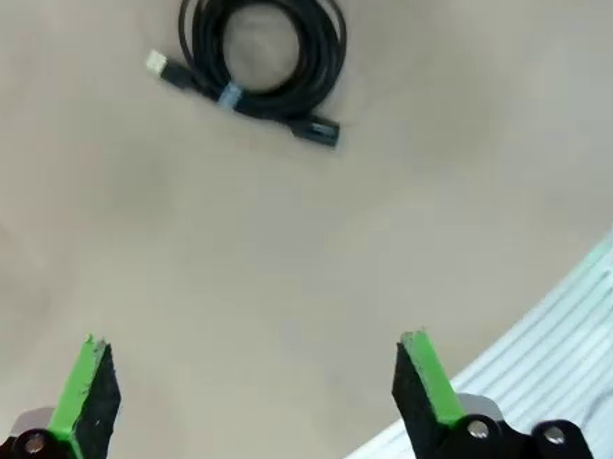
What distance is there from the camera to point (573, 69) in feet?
1.28

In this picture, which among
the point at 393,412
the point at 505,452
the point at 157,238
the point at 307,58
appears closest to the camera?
the point at 505,452

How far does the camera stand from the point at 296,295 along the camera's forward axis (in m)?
0.38

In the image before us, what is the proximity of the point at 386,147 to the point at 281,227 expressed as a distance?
99 millimetres

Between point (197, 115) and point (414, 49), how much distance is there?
17.1cm

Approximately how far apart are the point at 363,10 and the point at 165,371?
0.31 metres

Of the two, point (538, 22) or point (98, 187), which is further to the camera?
point (538, 22)

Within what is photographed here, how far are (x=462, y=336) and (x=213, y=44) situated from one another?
30.7 cm

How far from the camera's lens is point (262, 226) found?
363mm

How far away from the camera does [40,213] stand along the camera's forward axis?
0.33m

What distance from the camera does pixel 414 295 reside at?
1.300 feet

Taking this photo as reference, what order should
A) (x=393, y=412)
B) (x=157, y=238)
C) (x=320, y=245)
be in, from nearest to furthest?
(x=157, y=238)
(x=320, y=245)
(x=393, y=412)

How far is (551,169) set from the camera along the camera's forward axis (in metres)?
0.40

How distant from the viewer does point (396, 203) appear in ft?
1.24

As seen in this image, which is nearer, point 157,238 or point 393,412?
point 157,238

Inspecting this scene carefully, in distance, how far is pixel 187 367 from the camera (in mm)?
372

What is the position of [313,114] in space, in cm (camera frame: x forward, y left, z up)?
(35.1, -0.6, 8.2)

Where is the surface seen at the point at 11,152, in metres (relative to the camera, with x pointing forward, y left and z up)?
(0.317, 0.212, 0.056)

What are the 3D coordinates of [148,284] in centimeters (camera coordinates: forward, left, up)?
(35.5, 11.5, -4.1)

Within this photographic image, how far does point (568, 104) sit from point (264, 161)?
10.73 inches

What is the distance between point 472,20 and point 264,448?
0.39 meters

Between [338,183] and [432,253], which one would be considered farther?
[432,253]

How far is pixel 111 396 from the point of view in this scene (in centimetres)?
12.8
